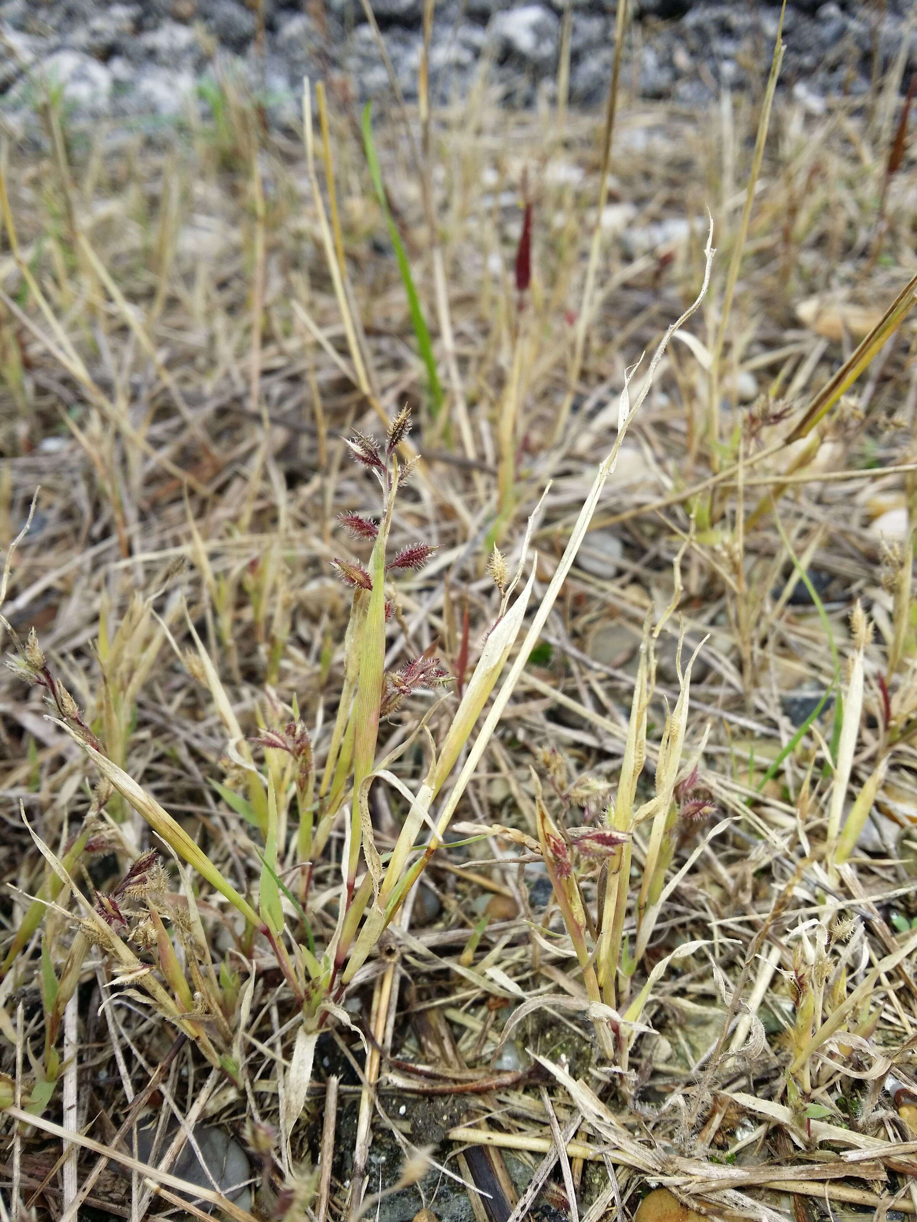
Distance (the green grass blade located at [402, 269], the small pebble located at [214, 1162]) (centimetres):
21.8
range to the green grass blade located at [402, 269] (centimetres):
27.9
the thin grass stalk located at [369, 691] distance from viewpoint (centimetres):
18.0
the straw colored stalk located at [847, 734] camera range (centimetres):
21.3
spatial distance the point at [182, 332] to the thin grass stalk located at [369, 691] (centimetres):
24.2
